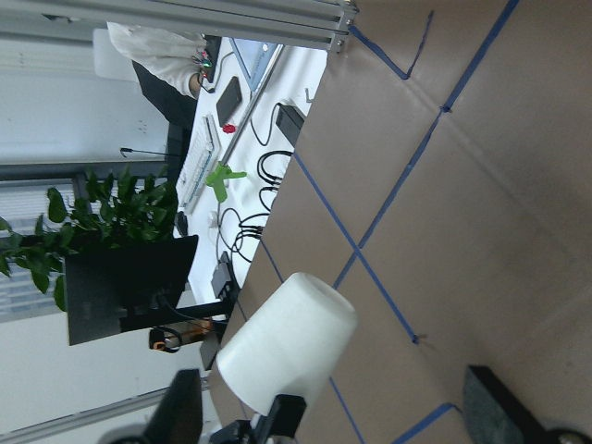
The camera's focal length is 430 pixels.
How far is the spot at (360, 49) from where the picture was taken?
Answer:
59.9cm
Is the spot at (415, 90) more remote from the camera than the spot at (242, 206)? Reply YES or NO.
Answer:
NO
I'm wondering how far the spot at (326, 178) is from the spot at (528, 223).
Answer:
34.5cm
